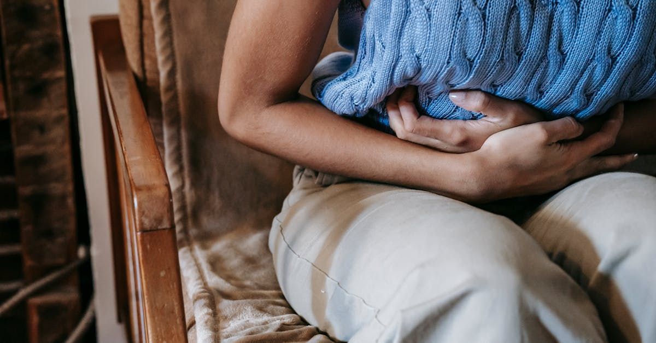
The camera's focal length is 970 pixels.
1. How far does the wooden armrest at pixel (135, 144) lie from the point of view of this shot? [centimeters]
Roughly 105 centimetres
